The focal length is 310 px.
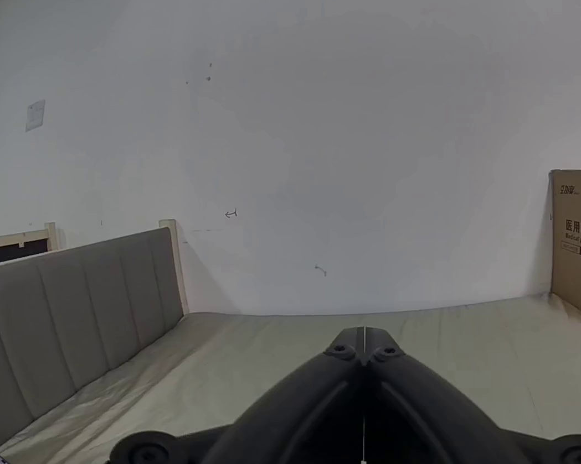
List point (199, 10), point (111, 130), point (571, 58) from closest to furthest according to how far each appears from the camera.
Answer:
point (571, 58), point (199, 10), point (111, 130)

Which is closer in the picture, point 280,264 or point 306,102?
point 306,102

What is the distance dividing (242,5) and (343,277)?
1.175 m

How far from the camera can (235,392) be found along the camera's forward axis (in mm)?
712

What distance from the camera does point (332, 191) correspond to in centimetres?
111.0

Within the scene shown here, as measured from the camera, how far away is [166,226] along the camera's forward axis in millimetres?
1257

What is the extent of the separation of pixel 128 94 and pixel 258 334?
1161 millimetres

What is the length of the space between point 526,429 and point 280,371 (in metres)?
0.594

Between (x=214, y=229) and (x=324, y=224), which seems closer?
(x=324, y=224)

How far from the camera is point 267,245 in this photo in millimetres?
1199

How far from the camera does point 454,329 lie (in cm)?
86.2

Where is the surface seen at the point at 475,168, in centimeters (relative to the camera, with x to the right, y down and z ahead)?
(65.5, -22.0, 97.1)

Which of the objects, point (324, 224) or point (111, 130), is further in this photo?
point (111, 130)

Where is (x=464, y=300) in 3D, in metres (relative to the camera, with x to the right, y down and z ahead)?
(0.641, 0.276, 1.048)

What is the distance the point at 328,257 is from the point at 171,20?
4.086ft

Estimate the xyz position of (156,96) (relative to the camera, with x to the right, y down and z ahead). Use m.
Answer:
(-0.608, -0.555, 1.225)

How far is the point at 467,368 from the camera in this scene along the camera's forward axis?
64.7 cm

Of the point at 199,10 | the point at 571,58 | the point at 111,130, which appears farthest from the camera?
the point at 111,130

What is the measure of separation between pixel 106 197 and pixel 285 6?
114.7 centimetres

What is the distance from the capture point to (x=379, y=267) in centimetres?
110.9

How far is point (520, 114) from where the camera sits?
88.9cm

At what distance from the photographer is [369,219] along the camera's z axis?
109.3cm

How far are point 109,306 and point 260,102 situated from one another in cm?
87.1
